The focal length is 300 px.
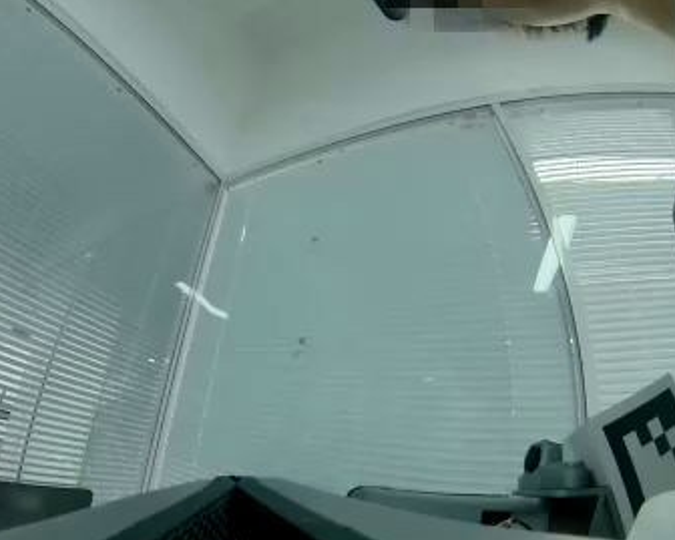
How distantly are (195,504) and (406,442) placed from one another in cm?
69.7

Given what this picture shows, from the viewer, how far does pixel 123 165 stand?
2.753 ft

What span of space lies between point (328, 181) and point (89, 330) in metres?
0.983

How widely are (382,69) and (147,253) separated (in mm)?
1443

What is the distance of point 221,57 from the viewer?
5.067ft

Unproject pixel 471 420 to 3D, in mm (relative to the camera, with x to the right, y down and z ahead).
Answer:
(318, 320, 645)

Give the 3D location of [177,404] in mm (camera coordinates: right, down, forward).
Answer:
(-521, 450, 849)

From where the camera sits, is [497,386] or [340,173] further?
[340,173]

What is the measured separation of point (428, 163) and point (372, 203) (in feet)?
0.824

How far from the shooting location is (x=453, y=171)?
1.042m

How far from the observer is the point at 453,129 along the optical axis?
1152mm

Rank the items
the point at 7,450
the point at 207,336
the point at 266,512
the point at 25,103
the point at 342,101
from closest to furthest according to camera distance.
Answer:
1. the point at 266,512
2. the point at 7,450
3. the point at 25,103
4. the point at 207,336
5. the point at 342,101

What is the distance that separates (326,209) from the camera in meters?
1.117

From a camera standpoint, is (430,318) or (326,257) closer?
(430,318)

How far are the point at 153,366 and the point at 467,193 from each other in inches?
45.09

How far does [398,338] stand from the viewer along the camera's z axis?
795 millimetres

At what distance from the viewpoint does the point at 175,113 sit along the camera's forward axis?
1110 mm

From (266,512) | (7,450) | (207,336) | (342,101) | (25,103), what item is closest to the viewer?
(266,512)

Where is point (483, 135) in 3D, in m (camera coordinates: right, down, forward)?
(0.529, -0.479, 1.094)

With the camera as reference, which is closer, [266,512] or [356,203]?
[266,512]

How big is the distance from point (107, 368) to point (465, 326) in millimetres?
983

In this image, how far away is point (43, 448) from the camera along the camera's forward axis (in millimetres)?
422

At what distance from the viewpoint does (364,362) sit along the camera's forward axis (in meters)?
0.782
